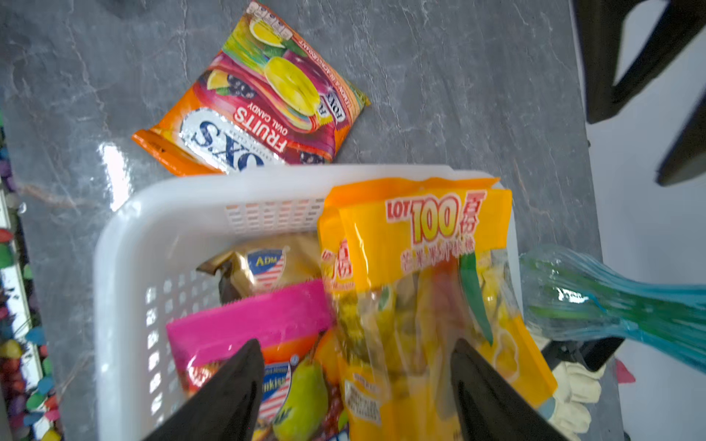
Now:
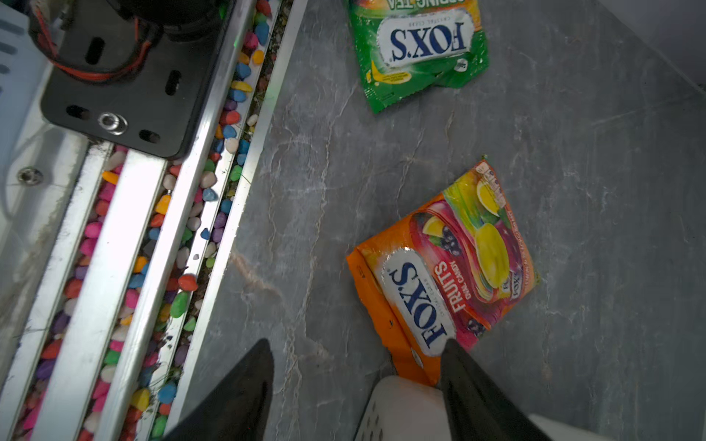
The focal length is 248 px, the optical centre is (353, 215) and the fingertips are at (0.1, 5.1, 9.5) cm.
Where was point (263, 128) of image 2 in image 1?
out of view
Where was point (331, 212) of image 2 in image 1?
[115, 111]
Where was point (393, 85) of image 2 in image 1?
out of view
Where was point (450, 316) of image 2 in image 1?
[278, 157]
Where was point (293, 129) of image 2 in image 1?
[21, 42]
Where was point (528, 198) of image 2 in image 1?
[338, 32]
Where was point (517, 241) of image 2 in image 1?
[319, 66]
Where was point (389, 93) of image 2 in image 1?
out of view
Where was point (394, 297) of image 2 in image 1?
[210, 160]
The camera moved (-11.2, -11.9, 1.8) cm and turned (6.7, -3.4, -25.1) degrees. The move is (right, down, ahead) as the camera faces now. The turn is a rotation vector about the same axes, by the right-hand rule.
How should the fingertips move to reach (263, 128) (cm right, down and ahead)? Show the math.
Same point in image 1: out of view, so can't triangulate
Depth by eye: about 18.2 cm
Right of the camera: about -6.7 cm
Down from the camera: about -6.0 cm
Offset = (right, down, depth) - fingertips = (-6.7, -6.0, 18.2) - (0.1, 5.1, 9.5) = (-6.8, -11.1, 8.7) cm
Between the fingers? no
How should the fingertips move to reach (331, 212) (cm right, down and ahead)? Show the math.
Same point in image 1: (115, 111)
Lens distortion: small
Corrected for the turn = (115, 111) rotated by (-6.7, 3.4, 25.1) degrees = (207, 69)
Disparity in y = 69 - 212 = -143 px
Pixels from centre = 69 - 215 = -146 px
Depth = (focal length * move down - pixels from centre * move ahead) / disparity = (248 * (-11.9) - (-146) * 1.8) / (-143) = (-2951.2 - (-262.8)) / (-143) = -2688.4 / (-143) = 18.8 cm
Right of the camera = (x - centre x) * depth / focal length = (331 - 353) * 18.8 / 248 = -1.7 cm
Down from the camera = (y - centre y) * depth / focal length = (212 - 215) * 18.8 / 248 = -0.2 cm
Offset = (right, down, depth) - fingertips = (-1.7, -0.2, 18.8) - (0.1, 5.1, 9.5) = (-1.8, -5.3, 9.3) cm
Between the fingers? no
